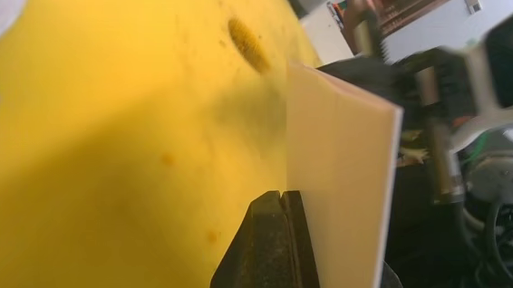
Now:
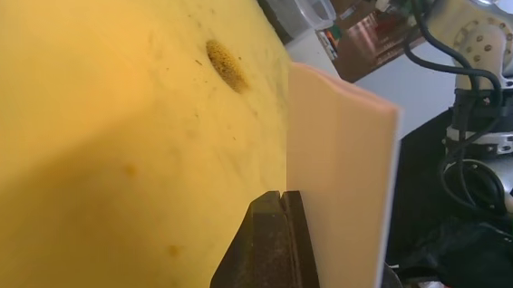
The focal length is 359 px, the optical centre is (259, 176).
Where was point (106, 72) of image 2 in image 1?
[138, 58]
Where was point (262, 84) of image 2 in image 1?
[281, 63]
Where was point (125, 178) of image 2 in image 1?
[164, 167]
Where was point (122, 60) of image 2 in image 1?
[152, 44]
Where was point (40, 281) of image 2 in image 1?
[97, 272]
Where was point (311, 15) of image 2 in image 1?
out of view
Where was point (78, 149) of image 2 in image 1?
[119, 140]
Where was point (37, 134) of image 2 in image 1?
[82, 126]
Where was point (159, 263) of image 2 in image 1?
[199, 249]
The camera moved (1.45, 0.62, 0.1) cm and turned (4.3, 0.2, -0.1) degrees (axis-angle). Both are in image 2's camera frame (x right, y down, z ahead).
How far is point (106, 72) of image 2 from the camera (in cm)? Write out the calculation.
Same point in image 1: (138, 58)
Lens distortion: small
Corrected for the turn = (138, 58) rotated by (-4.3, -0.2, 0.1) degrees = (139, 87)
Shift in x = 139 - 106 = 33 px
Pixels from centre = 139 - 259 = -120 px
Depth = (focal length * move right - pixels from centre * move ahead) / shift = (359 * 1.45 - (-120) * 0.1) / 33 = (520.55 - (-12)) / 33 = 532.55 / 33 = 16.1 cm
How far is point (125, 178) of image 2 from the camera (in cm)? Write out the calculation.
Same point in image 1: (164, 167)
Lens distortion: small
Corrected for the turn = (164, 167) rotated by (-4.3, -0.2, 0.1) degrees = (163, 194)
Shift in x = 163 - 125 = 38 px
Pixels from centre = 163 - 259 = -96 px
Depth = (focal length * move right - pixels from centre * move ahead) / shift = (359 * 1.45 - (-96) * 0.1) / 38 = (520.55 - (-9.6)) / 38 = 530.15 / 38 = 14.0 cm
